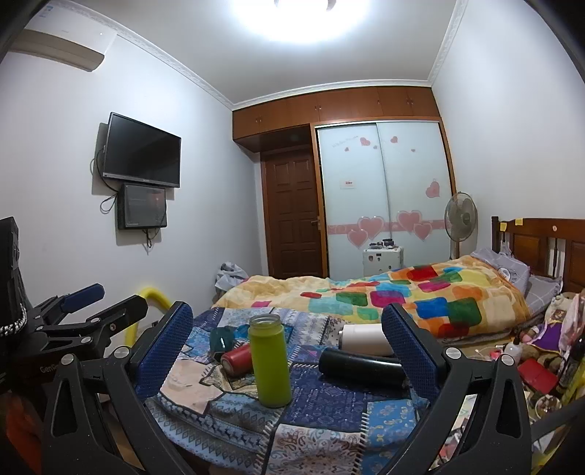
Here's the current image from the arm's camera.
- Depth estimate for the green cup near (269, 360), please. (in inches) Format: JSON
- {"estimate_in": 13.1}
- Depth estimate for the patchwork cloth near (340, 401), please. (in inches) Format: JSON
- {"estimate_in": 13.3}
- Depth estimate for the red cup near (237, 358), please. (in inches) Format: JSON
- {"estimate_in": 17.7}
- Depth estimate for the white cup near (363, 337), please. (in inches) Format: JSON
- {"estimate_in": 18.5}
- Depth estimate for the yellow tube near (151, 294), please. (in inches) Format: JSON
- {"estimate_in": 52.3}
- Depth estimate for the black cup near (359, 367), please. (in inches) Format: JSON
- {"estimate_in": 14.7}
